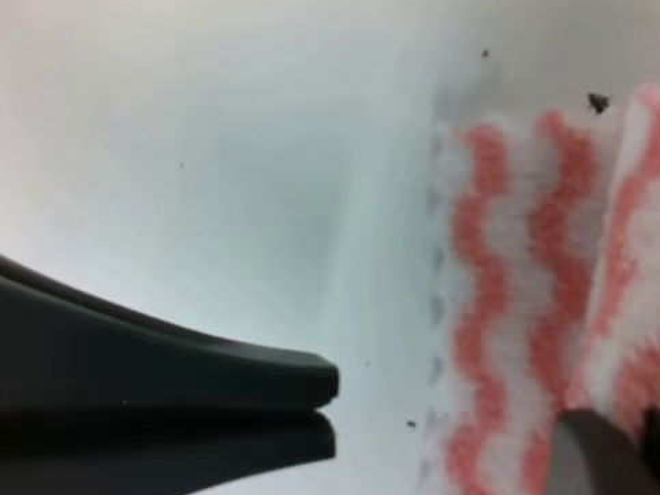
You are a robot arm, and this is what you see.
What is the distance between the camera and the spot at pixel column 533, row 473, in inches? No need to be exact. That's 6 in.
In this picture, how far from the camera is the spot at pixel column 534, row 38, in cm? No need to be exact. It's roughly 16 cm from the lens.
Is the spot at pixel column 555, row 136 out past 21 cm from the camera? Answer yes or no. no
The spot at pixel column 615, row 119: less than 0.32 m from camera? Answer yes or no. yes
